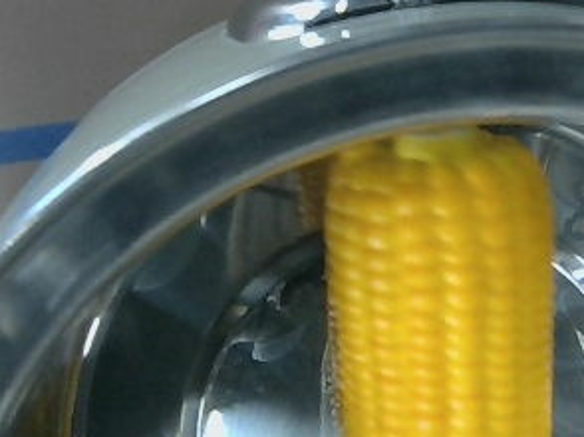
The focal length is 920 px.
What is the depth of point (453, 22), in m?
0.150
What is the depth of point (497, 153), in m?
0.187
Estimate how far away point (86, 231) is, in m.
0.148
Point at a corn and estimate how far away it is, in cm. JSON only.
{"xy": [436, 217], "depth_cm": 18.4}
